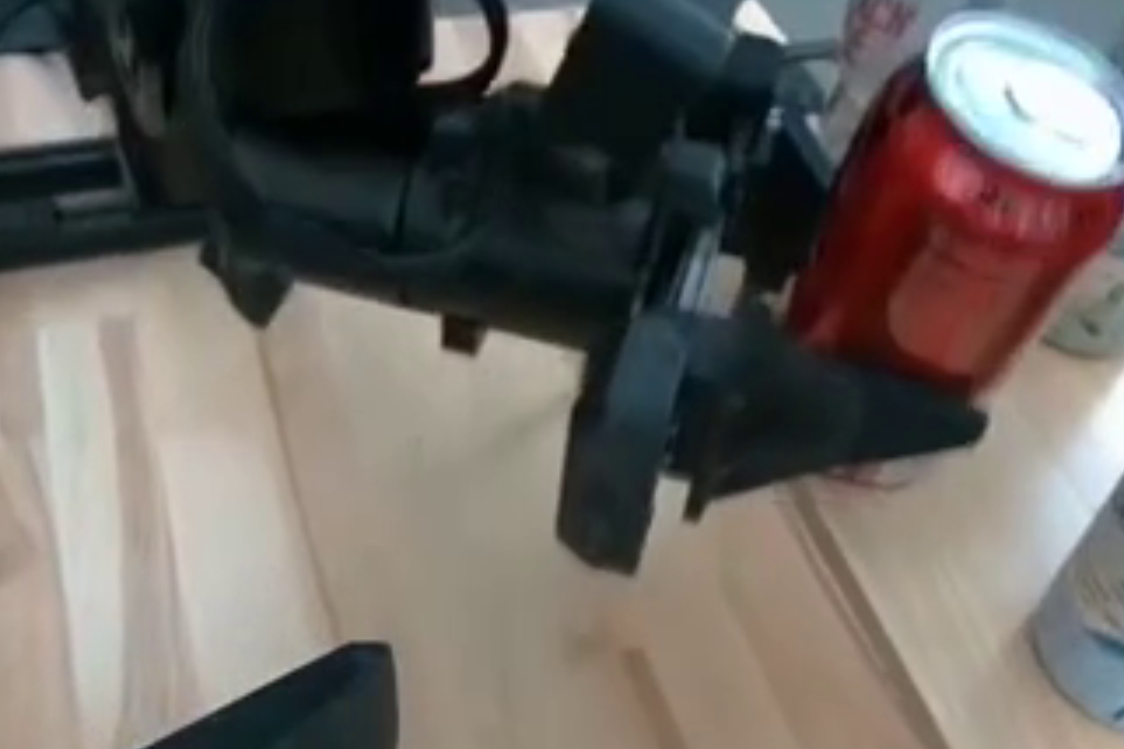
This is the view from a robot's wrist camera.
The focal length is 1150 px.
Input: With x growing to the right, is centre_x minus the lid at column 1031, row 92's x less than zero?
Output: yes
Input: Which border of the frame, right or left, lies nearest the lid?
Output: right
